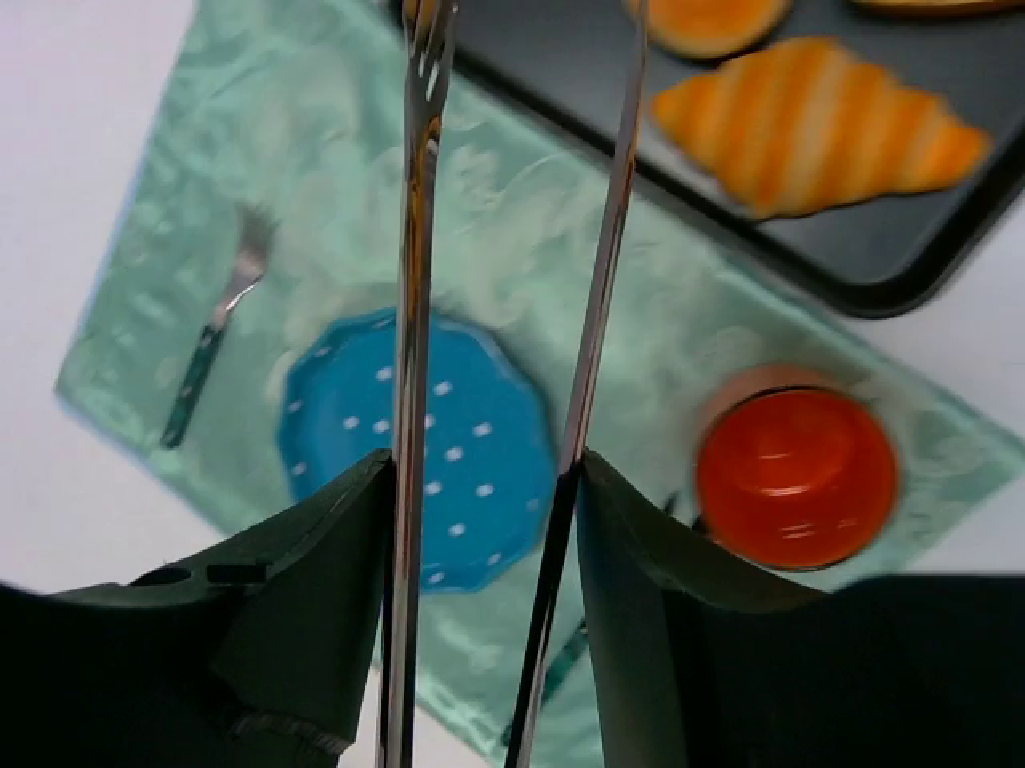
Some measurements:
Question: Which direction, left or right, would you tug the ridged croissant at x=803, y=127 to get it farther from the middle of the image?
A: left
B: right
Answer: B

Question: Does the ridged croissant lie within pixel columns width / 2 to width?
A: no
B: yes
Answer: B

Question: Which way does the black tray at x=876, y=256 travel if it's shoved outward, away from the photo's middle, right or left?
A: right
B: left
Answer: A

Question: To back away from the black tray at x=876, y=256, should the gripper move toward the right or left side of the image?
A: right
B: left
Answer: B

